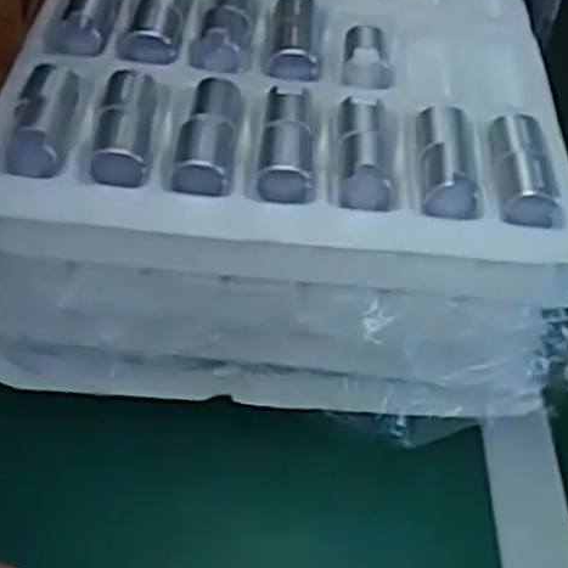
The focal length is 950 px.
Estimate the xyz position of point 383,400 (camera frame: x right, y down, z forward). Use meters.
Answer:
(0.057, 0.067, 0.551)

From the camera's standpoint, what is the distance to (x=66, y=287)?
51.1cm

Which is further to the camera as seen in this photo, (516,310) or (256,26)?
(256,26)

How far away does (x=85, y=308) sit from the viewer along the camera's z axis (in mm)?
520

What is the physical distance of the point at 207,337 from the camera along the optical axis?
53.0 cm

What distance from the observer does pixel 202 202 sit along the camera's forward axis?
0.488 metres

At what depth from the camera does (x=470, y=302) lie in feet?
1.650

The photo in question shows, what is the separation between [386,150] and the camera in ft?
1.686

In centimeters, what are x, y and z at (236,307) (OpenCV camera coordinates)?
(-2.5, 1.2, 51.2)

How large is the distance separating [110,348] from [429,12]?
32.1 centimetres

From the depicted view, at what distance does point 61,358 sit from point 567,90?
2.111ft

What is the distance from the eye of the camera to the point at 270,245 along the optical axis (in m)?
0.483

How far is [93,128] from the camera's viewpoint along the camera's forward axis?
1.717 ft

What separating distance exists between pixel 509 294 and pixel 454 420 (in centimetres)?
9.2

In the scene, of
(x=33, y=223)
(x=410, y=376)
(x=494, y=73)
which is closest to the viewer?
(x=33, y=223)

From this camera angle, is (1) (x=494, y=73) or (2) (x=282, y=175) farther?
(1) (x=494, y=73)

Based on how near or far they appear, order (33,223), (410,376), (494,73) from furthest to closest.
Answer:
(494,73) → (410,376) → (33,223)

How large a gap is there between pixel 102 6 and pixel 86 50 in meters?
0.079

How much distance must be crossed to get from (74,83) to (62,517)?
0.826 feet

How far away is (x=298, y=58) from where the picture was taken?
581mm

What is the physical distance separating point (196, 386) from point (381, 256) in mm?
139

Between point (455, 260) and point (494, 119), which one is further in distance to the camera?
point (494, 119)

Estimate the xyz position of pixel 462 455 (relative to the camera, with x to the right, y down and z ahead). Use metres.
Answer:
(0.101, 0.096, 0.542)
